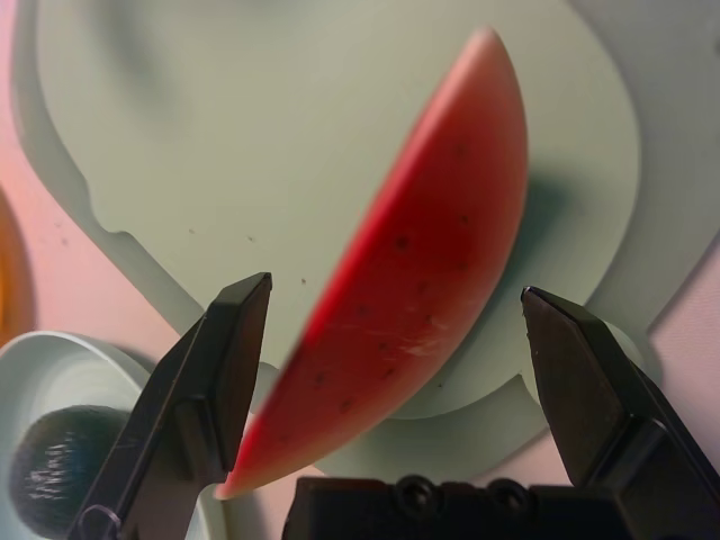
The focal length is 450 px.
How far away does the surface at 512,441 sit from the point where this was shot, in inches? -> Approx. 6.2 inches
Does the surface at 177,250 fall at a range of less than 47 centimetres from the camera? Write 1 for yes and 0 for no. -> 1
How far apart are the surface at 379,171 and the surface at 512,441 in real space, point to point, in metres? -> Approx. 0.110 metres
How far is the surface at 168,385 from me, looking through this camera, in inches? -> Approx. 3.2 inches
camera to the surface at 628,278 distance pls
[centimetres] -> Approx. 13.3 centimetres
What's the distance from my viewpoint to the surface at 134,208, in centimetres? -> Approx. 23.9 centimetres
